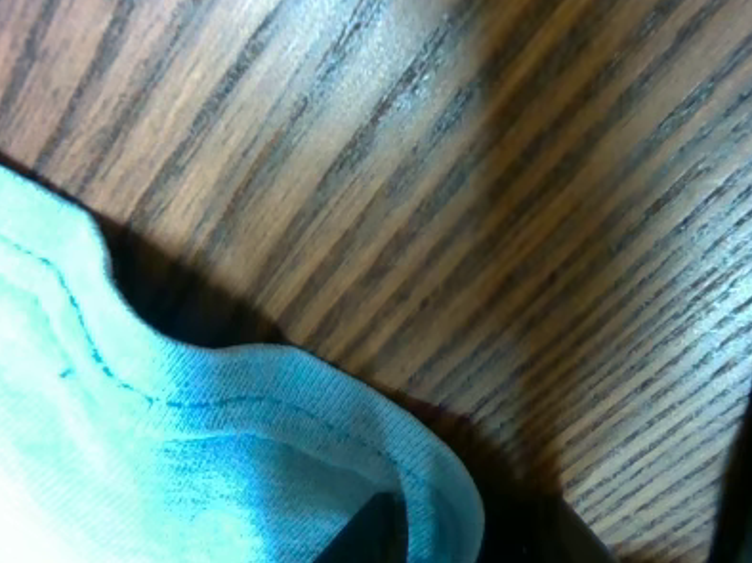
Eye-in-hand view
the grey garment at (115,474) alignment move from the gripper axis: Left by 5 cm, then up by 1 cm
